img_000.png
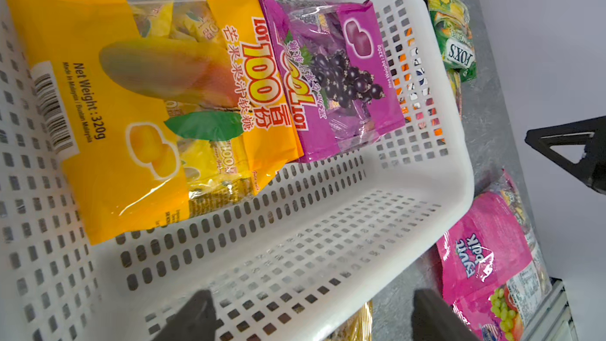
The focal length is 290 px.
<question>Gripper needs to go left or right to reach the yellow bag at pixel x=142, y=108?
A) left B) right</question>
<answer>A)</answer>
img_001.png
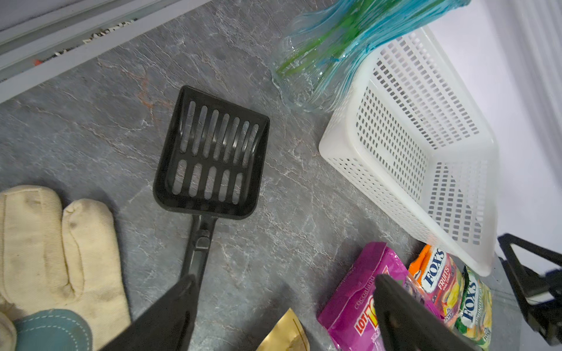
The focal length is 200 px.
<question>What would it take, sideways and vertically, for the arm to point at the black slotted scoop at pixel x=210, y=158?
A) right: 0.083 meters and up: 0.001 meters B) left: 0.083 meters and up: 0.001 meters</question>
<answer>B)</answer>
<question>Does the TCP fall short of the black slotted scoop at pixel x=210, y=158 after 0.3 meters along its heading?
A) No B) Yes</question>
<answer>A)</answer>
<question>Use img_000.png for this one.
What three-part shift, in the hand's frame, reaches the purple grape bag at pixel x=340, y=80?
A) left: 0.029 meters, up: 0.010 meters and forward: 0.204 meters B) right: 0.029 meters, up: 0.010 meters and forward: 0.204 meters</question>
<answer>B)</answer>
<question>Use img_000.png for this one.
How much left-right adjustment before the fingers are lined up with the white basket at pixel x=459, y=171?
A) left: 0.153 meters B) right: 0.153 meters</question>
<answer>B)</answer>
